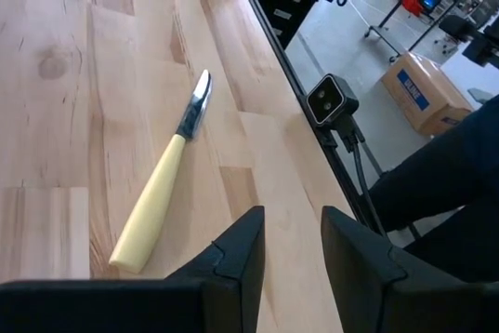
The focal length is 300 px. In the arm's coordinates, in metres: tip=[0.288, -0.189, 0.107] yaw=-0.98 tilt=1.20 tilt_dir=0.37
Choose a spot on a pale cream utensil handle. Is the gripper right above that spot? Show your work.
Pale cream utensil handle: at (136, 242)
Spot straight below the gripper: (201, 316)
Gap right in the image ≈ -0.048 m
Gap up in the image ≈ 0.027 m
Image right, in the arm's axes = (cos(yaw), sin(yaw)) = (cos(-0.98), sin(-0.98)) = (0.557, -0.830)
Image up, in the arm's axes = (-sin(yaw), cos(yaw)) = (0.830, 0.557)
Move = gap right × image right + gap up × image up = -0.048 × (0.557, -0.830) + 0.027 × (0.830, 0.557) = (-0.004, 0.055) m
New position = tip + move = (0.288, -0.189) + (-0.004, 0.055) = (0.284, -0.134) m
Distance to move = √((-0.004)² + 0.055²) = 0.055 m
Lined up (within 0.02 m)? 0.055 ≥ 0.02, so no
